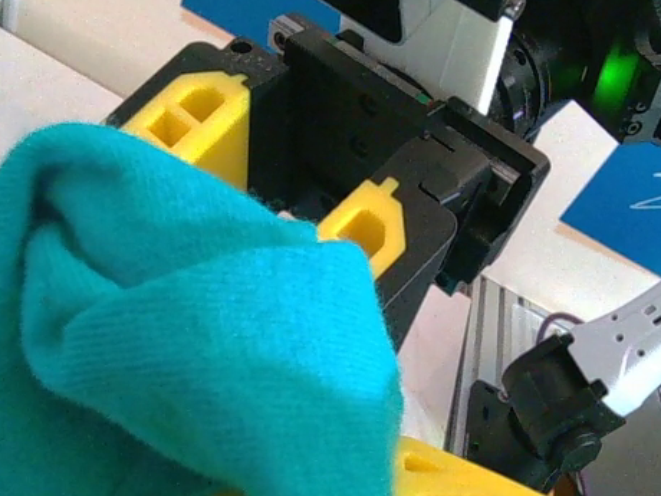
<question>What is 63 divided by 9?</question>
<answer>7</answer>
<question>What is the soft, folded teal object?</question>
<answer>A piece of fabric</answer>
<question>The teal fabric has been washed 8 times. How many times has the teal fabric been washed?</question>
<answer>8 times</answer>
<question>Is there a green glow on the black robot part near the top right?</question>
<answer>Yes, there is a green glow on it.</answer>
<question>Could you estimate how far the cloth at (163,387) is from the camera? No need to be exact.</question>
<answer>Looks like 6 centimeters.</answer>
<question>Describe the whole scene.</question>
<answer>A black robotic gripper with yellow finger parts is next to a folded piece of teal fabric that fills much of the lower left. Other robot parts in black and white are visible on the right, with pale surfaces and blue panels in the background.</answer>
